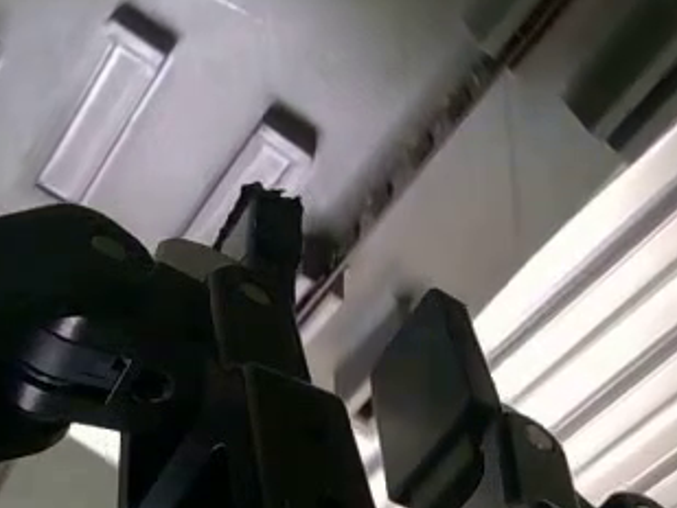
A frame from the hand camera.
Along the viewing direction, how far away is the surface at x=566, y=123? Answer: 242 mm
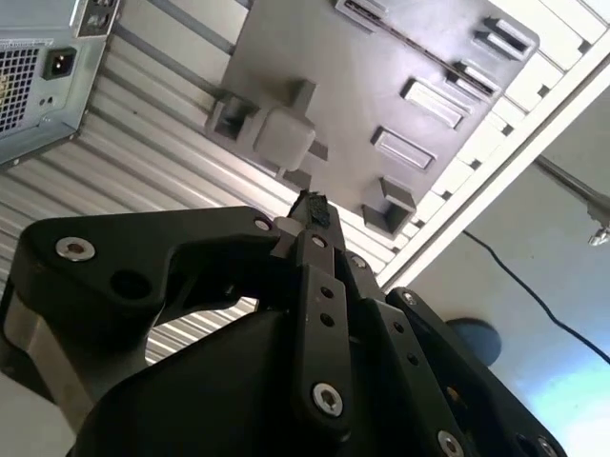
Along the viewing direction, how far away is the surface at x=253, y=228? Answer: 106 mm
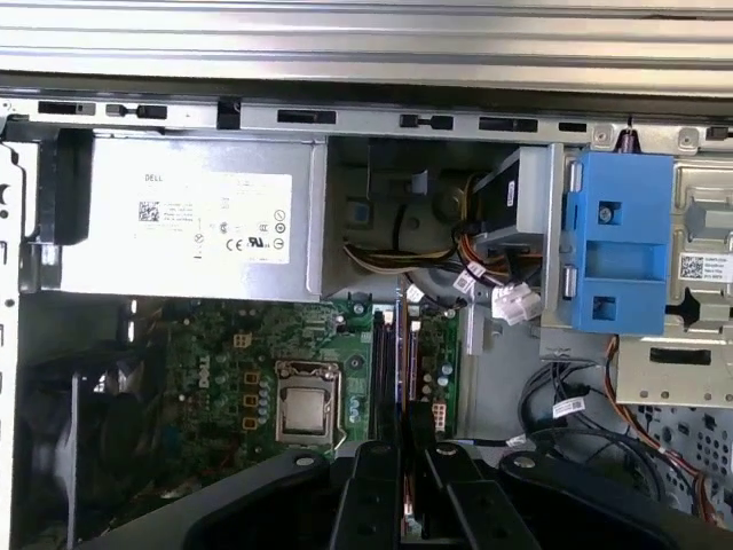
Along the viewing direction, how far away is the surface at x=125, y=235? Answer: 219 mm
